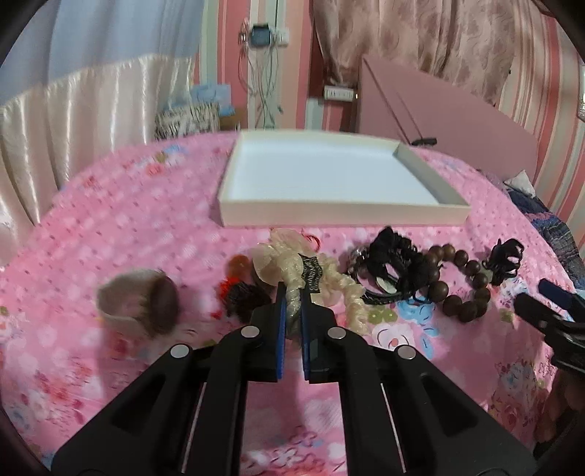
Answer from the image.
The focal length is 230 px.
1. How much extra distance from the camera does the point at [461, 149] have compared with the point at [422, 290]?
32.9 inches
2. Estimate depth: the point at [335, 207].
8.8 inches
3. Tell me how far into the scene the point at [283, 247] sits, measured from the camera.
6.0 inches
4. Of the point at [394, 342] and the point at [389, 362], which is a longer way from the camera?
the point at [394, 342]
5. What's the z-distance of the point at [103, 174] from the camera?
11.7 inches
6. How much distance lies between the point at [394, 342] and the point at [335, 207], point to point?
5.5 inches
